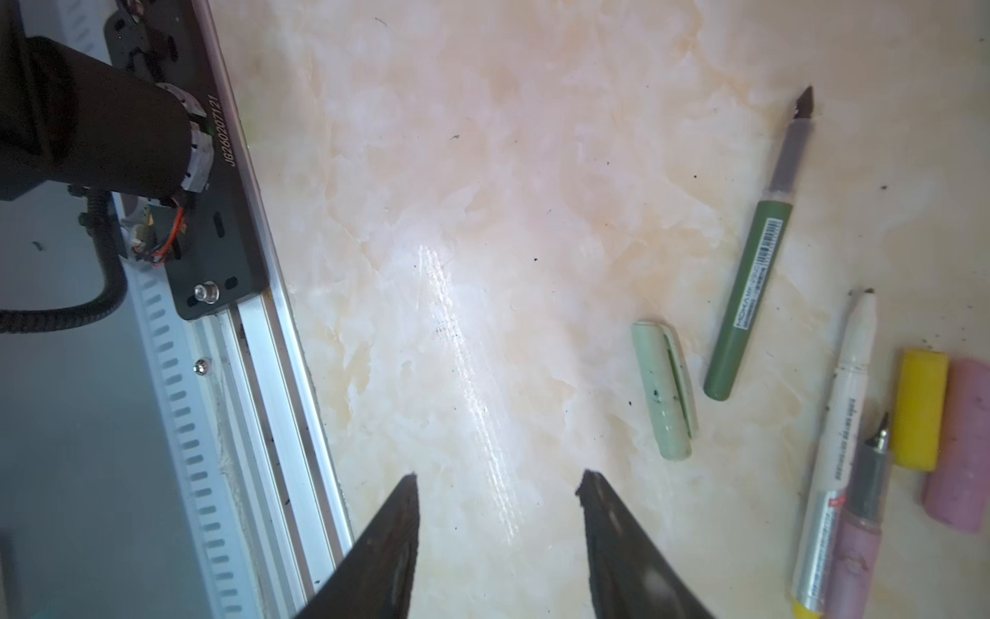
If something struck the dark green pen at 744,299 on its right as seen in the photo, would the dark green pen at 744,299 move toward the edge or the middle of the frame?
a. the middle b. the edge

a

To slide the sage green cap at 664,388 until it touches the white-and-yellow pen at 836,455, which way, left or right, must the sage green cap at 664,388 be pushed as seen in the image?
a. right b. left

a

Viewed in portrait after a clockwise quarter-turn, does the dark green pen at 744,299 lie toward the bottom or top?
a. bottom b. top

a

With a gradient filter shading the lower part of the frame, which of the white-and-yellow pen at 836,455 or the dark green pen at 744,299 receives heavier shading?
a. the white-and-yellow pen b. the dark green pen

a

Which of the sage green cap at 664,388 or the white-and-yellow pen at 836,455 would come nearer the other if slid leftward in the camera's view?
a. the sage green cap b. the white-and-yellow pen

b

